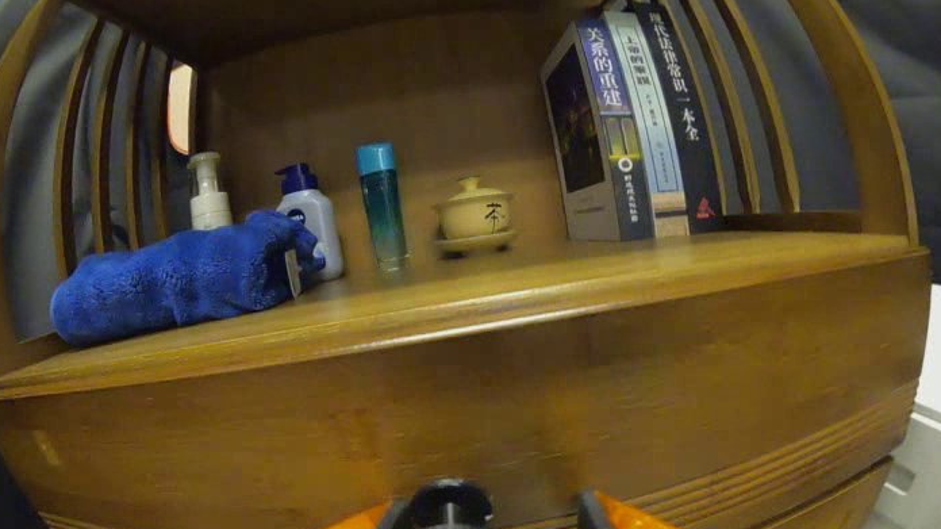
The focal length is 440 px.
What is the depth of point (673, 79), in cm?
31.3
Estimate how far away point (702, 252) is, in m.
0.201
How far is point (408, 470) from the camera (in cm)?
14.9
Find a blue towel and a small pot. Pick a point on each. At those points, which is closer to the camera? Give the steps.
Blue towel: pixel (206, 275), depth ≈ 20.3 cm
Small pot: pixel (476, 211), depth ≈ 40.9 cm
Comparison: 20.3 < 40.9
Answer: blue towel
